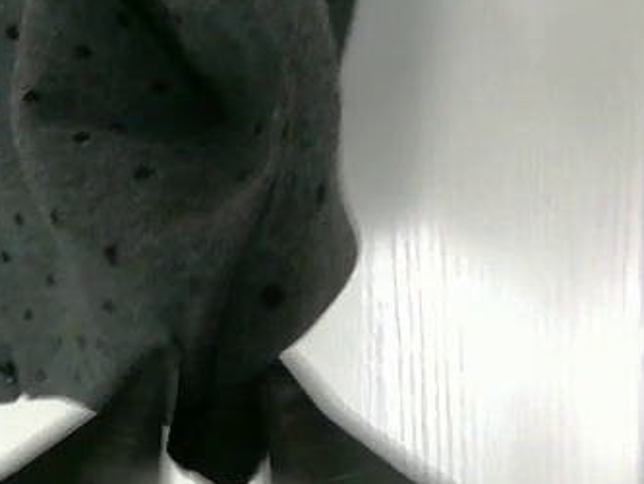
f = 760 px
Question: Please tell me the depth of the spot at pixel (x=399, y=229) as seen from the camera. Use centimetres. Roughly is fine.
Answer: The spot at pixel (x=399, y=229) sits about 33 centimetres away.

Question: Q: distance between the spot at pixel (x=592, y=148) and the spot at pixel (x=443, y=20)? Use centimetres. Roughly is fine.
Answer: Looks like 8 centimetres.

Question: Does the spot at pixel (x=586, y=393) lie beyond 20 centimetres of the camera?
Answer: yes

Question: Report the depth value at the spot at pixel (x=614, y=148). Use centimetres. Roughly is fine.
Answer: Estimated at 31 centimetres.

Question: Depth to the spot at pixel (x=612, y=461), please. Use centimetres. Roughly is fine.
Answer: Estimated at 32 centimetres.

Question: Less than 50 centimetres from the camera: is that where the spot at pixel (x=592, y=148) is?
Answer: yes

